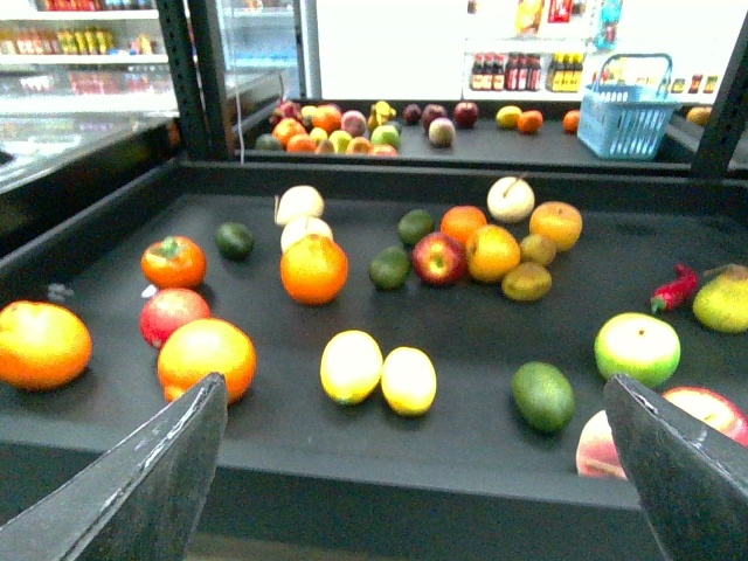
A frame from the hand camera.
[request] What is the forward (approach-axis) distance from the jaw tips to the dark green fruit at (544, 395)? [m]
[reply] 0.268
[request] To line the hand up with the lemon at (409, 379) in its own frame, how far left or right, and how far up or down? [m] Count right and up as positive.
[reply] (0.027, -0.252)
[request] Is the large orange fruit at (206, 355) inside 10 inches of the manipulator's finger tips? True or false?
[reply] false
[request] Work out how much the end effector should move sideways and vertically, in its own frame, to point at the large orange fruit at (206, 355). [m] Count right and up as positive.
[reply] (-0.175, -0.220)
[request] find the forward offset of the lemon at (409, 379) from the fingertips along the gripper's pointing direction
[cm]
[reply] 29.0
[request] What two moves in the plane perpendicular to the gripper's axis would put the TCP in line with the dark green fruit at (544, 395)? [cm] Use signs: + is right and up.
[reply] (15.9, -25.4)
